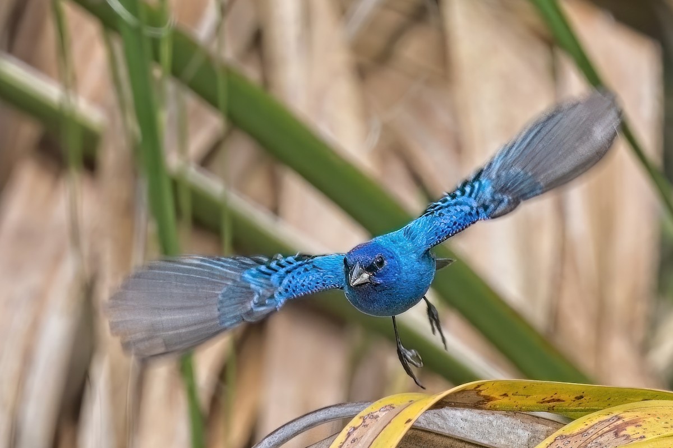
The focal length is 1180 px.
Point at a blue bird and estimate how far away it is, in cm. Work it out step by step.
Pixel: (369, 265)
Edges: (123, 342), (616, 132)
Size in pixels = sqrt((616 - 123)^2 + (342 - 132)^2) = 536 px
Actual size: about 19.8 cm
Depth = focal length * actual size / size in pixels = 1180 * 19.8 / 536 = 43.6 cm
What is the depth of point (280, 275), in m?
0.448
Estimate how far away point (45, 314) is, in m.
0.592
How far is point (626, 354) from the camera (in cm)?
60.5
